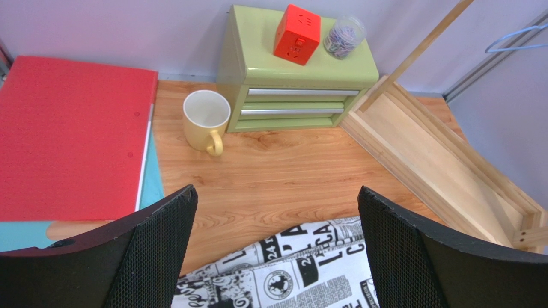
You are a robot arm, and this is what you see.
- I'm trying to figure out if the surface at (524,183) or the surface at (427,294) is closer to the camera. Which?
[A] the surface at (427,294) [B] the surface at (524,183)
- A
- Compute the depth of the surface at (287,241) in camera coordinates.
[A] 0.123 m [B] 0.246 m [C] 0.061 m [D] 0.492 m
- D
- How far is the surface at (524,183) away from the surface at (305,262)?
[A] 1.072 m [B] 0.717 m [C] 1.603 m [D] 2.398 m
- B
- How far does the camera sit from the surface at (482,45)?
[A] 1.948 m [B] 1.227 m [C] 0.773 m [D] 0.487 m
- C
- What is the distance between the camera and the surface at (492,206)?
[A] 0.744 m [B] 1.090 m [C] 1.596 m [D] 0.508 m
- A
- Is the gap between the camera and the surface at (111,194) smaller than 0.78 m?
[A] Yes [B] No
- A
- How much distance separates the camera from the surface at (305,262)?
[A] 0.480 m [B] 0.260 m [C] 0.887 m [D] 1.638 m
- A
